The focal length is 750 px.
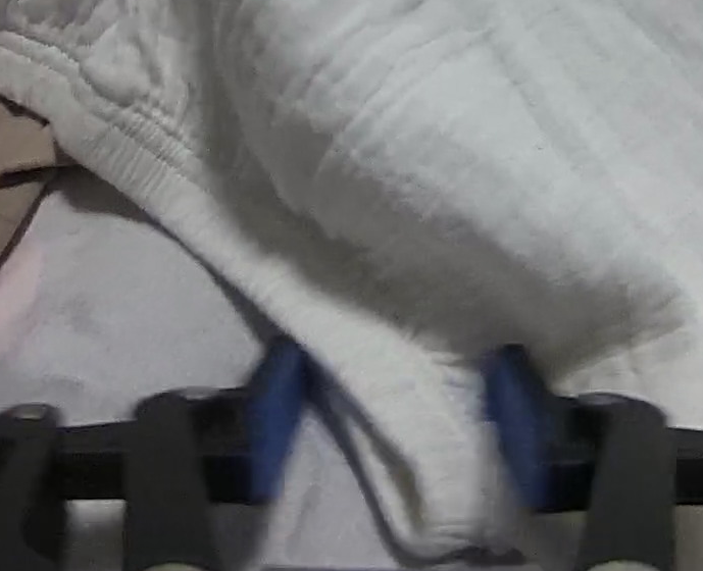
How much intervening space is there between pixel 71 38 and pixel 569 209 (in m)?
0.135

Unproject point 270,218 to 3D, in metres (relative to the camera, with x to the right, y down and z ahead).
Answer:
(-0.016, -0.013, 0.152)

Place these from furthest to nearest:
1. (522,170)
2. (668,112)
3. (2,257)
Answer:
1. (2,257)
2. (668,112)
3. (522,170)

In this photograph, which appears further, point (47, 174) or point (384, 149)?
point (47, 174)

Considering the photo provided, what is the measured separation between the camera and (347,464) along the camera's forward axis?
0.134m

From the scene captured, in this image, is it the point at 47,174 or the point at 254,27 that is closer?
the point at 254,27

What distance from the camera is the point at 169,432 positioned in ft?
0.294

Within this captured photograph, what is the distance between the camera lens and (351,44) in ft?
0.450

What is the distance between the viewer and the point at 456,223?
0.128m

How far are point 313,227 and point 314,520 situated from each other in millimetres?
54

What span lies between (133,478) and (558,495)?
5.2cm

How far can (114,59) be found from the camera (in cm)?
17.7

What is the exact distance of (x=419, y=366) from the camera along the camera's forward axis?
0.432 feet

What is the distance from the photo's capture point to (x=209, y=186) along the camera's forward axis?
0.169 m

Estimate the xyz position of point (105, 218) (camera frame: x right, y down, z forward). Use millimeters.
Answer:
(-61, -15, 182)

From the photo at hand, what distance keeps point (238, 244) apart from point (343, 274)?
1.12 inches

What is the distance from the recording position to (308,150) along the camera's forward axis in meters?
0.137

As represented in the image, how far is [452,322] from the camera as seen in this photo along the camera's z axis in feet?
0.427

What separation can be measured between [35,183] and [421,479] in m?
0.126

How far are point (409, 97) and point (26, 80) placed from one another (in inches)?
4.45

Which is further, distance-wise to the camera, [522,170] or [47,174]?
[47,174]

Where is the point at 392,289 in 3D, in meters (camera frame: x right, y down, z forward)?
(0.007, 0.001, 0.134)

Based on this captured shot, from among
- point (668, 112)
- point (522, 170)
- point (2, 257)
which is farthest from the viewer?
point (2, 257)
